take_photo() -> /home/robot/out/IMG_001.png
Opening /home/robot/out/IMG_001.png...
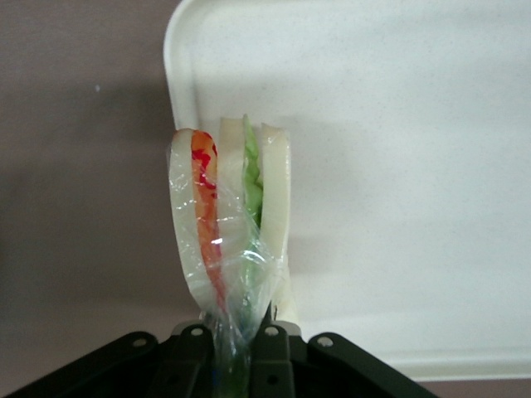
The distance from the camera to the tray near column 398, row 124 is 0.181 m.
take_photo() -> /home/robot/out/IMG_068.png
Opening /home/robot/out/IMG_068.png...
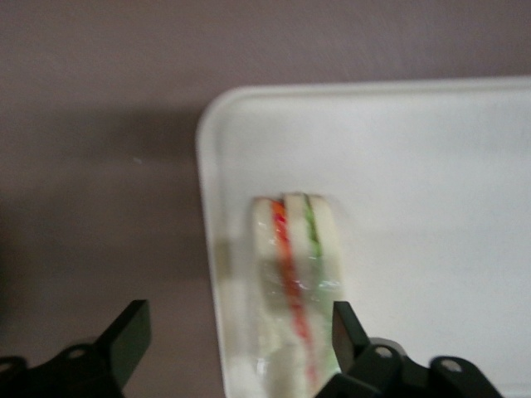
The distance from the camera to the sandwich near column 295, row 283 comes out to 0.201 m.
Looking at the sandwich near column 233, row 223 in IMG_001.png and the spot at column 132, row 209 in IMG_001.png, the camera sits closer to the sandwich near column 233, row 223 in IMG_001.png.
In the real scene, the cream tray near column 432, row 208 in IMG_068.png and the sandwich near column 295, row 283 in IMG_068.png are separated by 0.109 m, point to point.
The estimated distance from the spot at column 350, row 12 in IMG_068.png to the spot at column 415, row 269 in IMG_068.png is 0.178 m.
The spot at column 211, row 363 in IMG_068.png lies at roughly 0.269 m from the camera.
